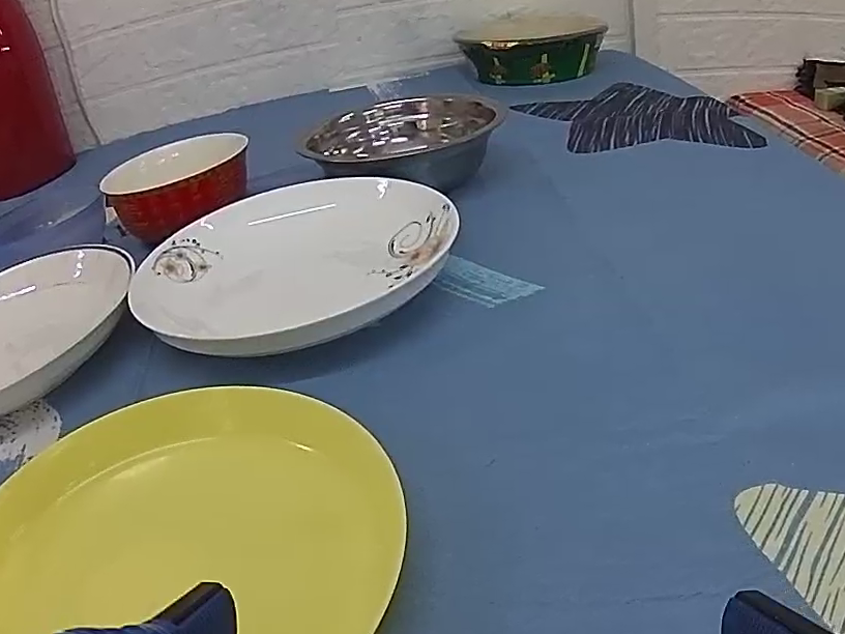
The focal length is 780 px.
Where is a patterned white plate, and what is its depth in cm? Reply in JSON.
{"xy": [289, 268], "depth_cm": 44.0}
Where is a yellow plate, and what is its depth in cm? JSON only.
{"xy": [266, 493], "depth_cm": 28.3}
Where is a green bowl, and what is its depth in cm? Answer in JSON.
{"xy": [519, 49], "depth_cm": 70.9}
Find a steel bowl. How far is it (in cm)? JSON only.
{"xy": [398, 127], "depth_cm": 54.1}
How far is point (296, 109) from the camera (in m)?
0.780
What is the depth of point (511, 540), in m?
0.258
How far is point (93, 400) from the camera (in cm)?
35.6
